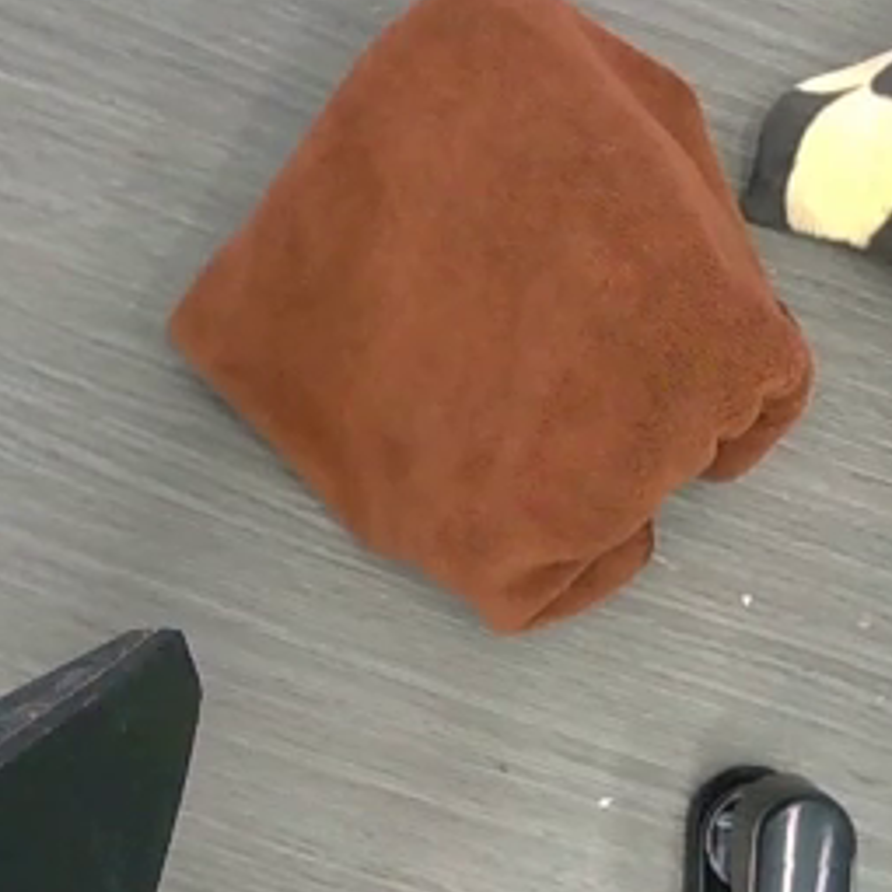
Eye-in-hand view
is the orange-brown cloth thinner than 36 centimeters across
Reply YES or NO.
YES
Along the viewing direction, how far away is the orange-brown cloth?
34.7 centimeters
